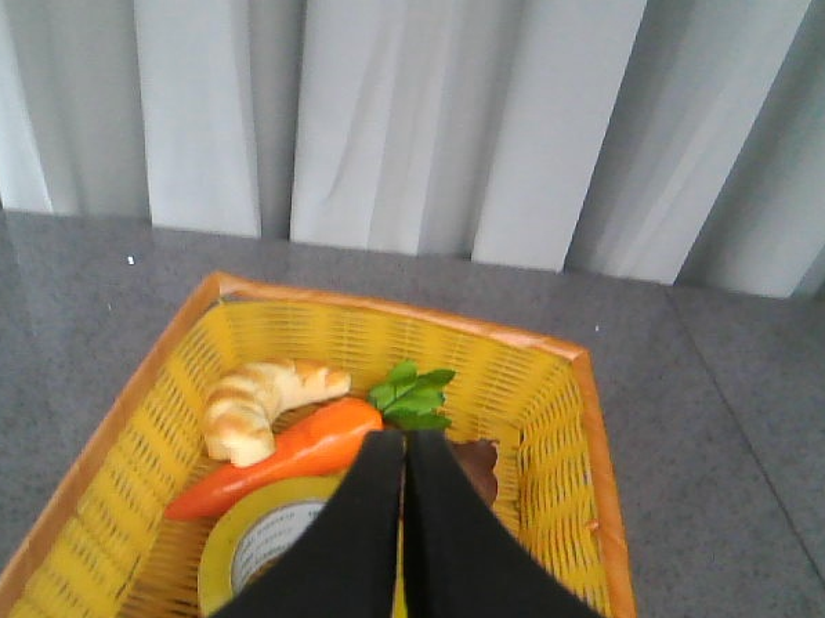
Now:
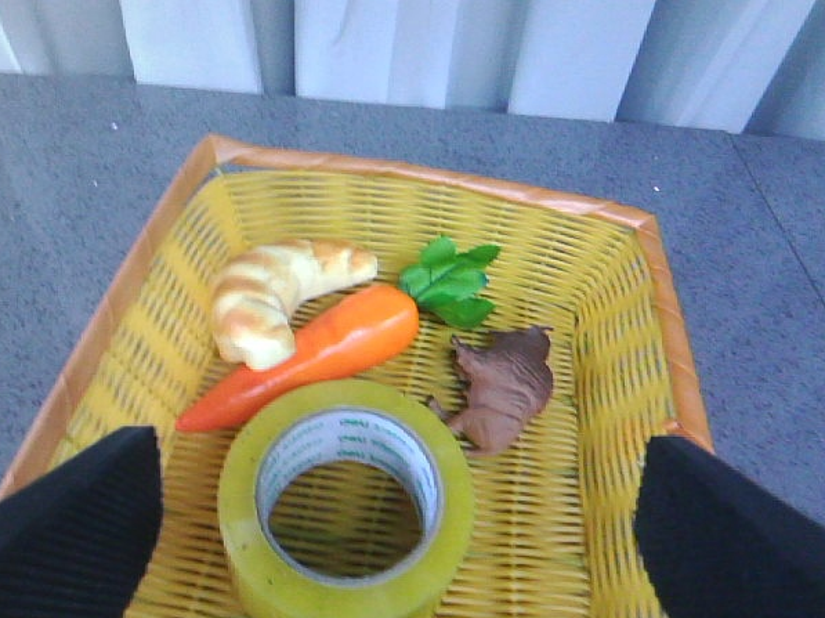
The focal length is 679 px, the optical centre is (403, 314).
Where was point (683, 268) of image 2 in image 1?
[618, 397]
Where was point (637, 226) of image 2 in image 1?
[573, 358]
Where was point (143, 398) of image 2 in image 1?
[138, 487]
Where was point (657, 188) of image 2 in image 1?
[597, 328]
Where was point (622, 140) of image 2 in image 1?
[569, 286]
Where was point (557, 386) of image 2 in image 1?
[502, 492]
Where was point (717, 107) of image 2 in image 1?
[649, 262]
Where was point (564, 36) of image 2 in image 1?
[516, 201]
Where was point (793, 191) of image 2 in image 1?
[716, 334]
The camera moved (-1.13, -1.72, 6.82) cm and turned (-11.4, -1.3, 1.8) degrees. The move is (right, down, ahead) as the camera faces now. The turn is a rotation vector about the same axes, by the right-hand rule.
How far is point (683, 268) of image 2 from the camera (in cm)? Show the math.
Match in image 1: (618, 397)
Lens distortion: small
Without the rotation = (618, 397) rotated by (11.4, 1.3, -1.8) degrees = (635, 254)
Disparity in x = 635 - 683 = -48 px
Pixels from centre = 635 - 403 = 232 px
Depth = (focal length × move right - pixels from centre × move ahead) / disparity = (679 × (-1.13) - 232 × 6.82) / (-48) = (-767.27 - 1582.24) / (-48) = -2349.51 / (-48) = 48.9 cm
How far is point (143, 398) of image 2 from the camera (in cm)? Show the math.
Match in image 1: (138, 487)
Lens distortion: small
Without the rotation = (138, 487) rotated by (11.4, 1.3, -1.8) degrees = (167, 355)
Disparity in y = 355 - 398 = -43 px
Pixels from centre = 355 - 314 = 41 px
Depth = (focal length × move down - pixels from centre × move ahead) / disparity = (679 × (-1.72) - 41 × 6.82) / (-43) = (-1167.88 - 279.62) / (-43) = -1447.5 / (-43) = 33.7 cm
